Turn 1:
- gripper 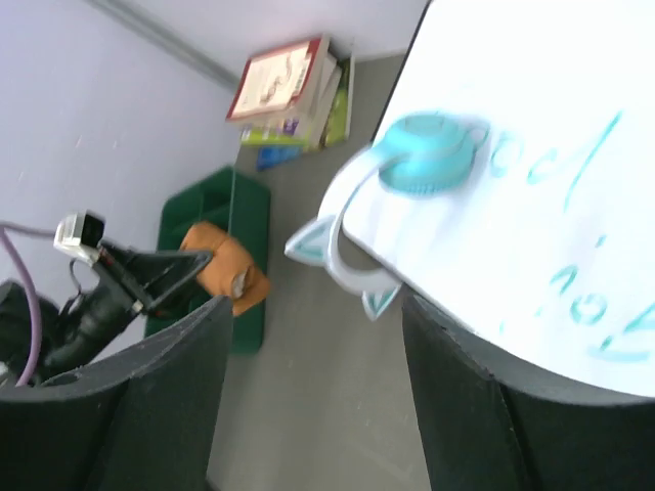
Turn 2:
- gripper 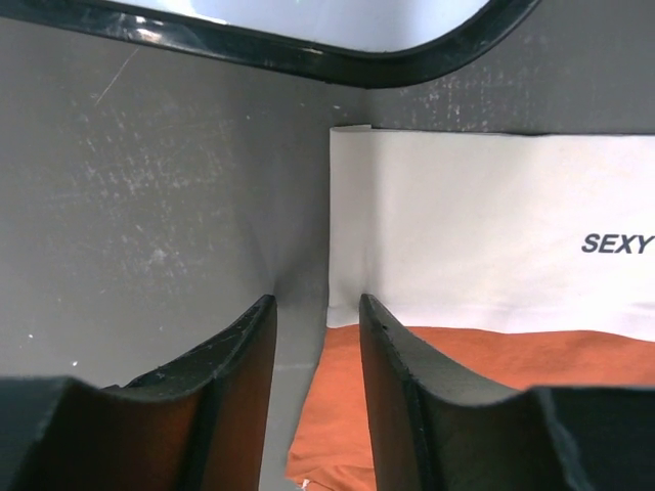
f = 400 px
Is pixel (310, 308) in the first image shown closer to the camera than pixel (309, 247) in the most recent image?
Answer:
no
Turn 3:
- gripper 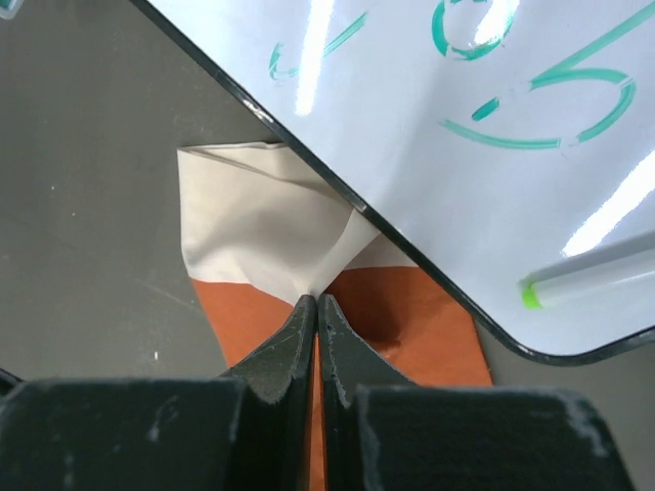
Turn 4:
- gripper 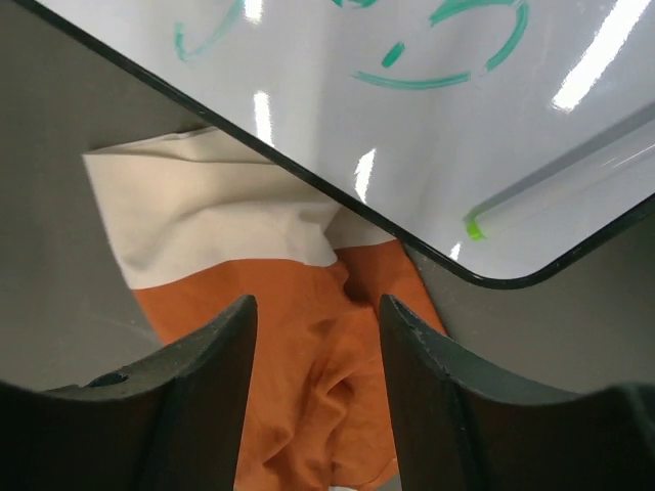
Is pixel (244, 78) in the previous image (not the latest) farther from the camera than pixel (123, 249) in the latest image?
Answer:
no
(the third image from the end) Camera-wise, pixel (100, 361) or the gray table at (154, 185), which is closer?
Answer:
gray table at (154, 185)
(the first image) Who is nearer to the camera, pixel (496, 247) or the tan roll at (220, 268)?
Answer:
pixel (496, 247)
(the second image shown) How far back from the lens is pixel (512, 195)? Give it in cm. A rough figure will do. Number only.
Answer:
13
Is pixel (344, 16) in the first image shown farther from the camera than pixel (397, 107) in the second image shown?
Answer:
yes
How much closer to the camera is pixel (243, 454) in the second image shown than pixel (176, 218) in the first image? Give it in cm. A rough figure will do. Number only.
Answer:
69
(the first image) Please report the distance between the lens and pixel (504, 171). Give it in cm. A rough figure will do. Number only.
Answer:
35
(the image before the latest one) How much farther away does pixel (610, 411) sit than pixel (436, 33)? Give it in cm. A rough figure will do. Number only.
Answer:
11
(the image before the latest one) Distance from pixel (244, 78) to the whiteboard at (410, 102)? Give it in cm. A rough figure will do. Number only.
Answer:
7
